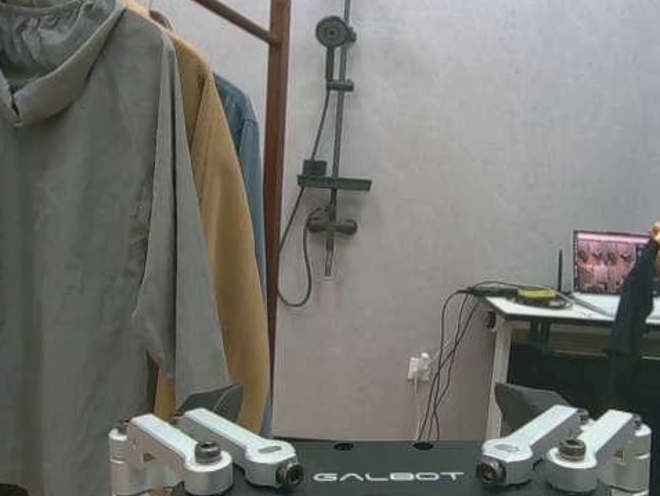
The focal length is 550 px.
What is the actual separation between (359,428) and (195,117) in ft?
5.650

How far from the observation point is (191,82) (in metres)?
0.767

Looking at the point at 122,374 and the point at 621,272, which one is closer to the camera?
the point at 122,374

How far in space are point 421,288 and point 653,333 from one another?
2.672 feet

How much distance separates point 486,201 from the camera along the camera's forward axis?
211.0 centimetres

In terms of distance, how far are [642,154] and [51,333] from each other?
2124 millimetres

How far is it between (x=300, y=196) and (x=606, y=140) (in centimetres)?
119.1

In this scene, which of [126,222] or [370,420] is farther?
[370,420]

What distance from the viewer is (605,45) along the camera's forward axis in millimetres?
2047

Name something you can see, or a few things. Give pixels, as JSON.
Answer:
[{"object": "garment", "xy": [244, 151]}]

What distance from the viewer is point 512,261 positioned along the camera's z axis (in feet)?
6.967

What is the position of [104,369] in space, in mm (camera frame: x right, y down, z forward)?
(-307, 166, 744)

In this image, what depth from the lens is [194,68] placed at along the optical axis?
0.765 meters

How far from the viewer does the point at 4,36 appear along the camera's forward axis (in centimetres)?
67.3

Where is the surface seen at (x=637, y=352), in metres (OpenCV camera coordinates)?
(0.670, 0.228, 1.160)

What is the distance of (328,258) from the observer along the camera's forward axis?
2.101 meters

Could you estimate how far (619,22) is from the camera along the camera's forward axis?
203.9 centimetres
